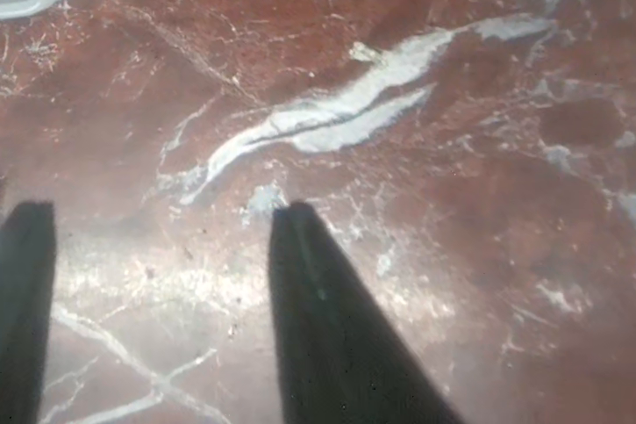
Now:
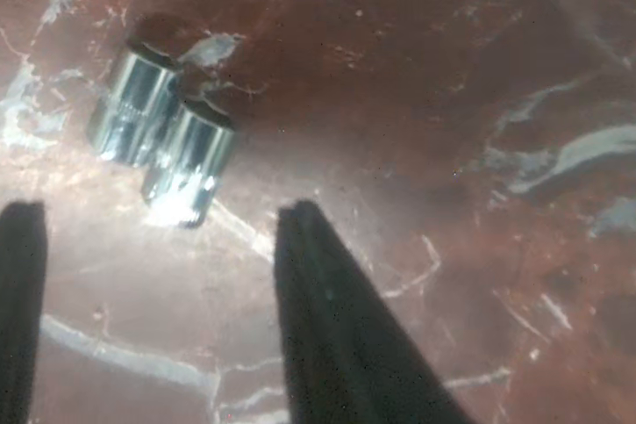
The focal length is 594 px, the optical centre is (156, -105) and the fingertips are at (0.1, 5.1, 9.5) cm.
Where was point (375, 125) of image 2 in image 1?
[81, 180]
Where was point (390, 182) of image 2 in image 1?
[100, 220]
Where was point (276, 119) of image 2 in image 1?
[15, 194]
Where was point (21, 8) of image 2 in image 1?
out of view
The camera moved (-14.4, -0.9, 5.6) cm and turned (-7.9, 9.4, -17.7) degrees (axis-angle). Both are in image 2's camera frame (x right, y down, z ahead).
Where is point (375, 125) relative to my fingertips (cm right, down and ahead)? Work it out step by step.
Same point in image 1: (81, 180)
Lens distortion: small
With the camera's turn undone = (81, 180) rotated by (7.9, -9.4, 17.7) degrees = (-85, 46)
Shift in x = -85 - 375 = -460 px
Pixels from centre = -85 - 156 = -241 px
Depth = (focal length * move right - pixels from centre * move ahead) / shift = (594 * (-14.4) - (-241) * 5.6) / (-460) = (-8553.6 - (-1349.6)) / (-460) = -7204 / (-460) = 15.7 cm
Right of the camera ~ 5.8 cm
Down from the camera ~ 5.7 cm
From the fingertips = (right, down, depth) - fingertips = (5.8, 5.7, 15.7) - (0.1, 5.1, 9.5) = (5.7, 0.6, 6.2) cm
Between the fingers? no
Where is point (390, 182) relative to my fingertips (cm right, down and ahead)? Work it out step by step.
Same point in image 1: (100, 220)
Lens distortion: small
With the camera's turn undone = (100, 220) rotated by (7.9, -9.4, 17.7) degrees = (-76, 87)
Shift in x = -76 - 390 = -466 px
Pixels from centre = -76 - 156 = -232 px
Depth = (focal length * move right - pixels from centre * move ahead) / shift = (594 * (-14.4) - (-232) * 5.6) / (-466) = (-8553.6 - (-1299.2)) / (-466) = -7254.4 / (-466) = 15.6 cm
Right of the camera ~ 6.2 cm
Down from the camera ~ 7.0 cm
From the fingertips = (right, down, depth) - fingertips = (6.2, 7.0, 15.6) - (0.1, 5.1, 9.5) = (6.1, 1.9, 6.1) cm
Between the fingers? no
